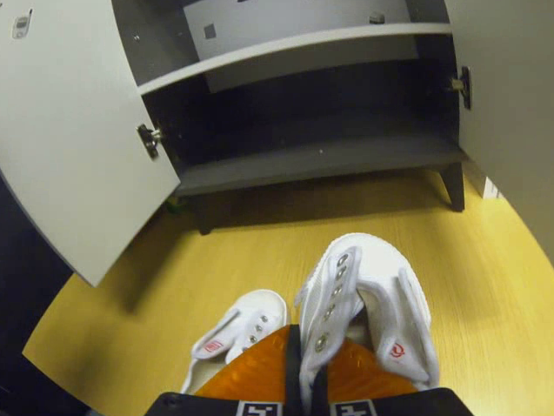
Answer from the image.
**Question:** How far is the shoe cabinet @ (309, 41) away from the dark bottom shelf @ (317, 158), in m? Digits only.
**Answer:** 0.203

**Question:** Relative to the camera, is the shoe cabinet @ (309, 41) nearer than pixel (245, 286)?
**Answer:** yes

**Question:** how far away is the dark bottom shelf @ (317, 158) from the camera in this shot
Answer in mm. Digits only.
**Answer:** 423

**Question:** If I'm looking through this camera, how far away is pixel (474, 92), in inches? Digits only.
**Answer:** 9.6

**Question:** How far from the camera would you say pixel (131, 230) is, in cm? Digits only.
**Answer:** 35.7

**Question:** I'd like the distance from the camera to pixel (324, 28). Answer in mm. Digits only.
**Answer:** 476

